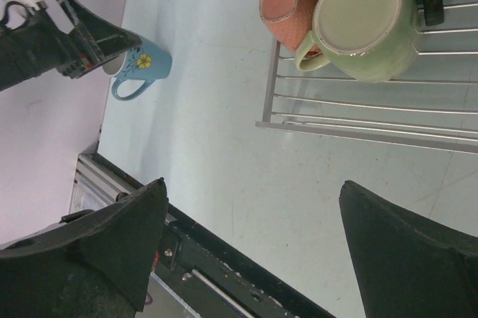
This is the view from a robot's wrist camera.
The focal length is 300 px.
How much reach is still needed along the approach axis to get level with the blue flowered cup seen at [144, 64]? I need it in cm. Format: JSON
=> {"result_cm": 34.8}
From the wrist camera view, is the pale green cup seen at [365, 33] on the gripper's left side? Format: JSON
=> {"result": false}
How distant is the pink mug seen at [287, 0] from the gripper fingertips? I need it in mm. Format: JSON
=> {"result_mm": 210}
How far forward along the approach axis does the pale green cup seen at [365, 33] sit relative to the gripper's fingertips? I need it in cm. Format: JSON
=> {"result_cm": 14.7}
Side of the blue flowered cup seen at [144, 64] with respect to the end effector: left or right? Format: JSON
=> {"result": "left"}
